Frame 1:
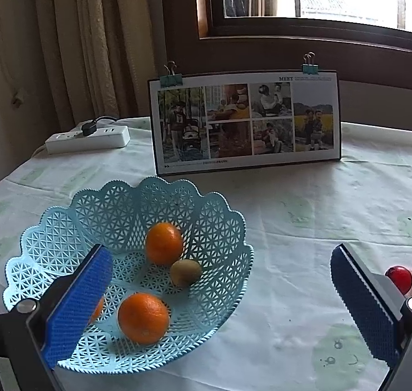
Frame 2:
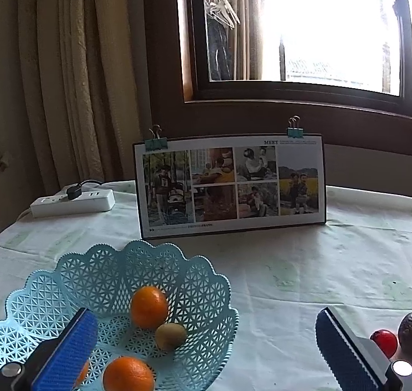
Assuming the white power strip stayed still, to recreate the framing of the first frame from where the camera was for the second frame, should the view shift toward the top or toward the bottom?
toward the bottom
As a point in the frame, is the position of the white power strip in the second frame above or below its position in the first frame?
below
